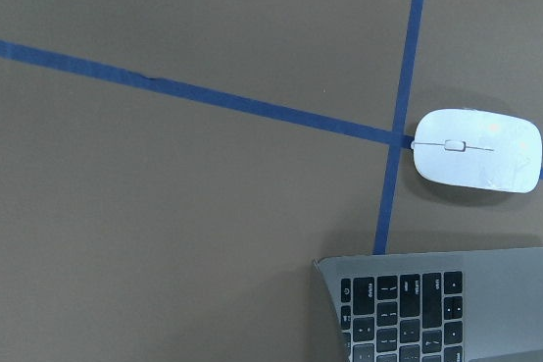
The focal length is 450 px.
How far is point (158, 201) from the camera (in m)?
0.299
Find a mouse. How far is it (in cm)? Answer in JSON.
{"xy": [465, 147], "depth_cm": 34.1}
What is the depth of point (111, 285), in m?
0.292
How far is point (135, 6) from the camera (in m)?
0.292
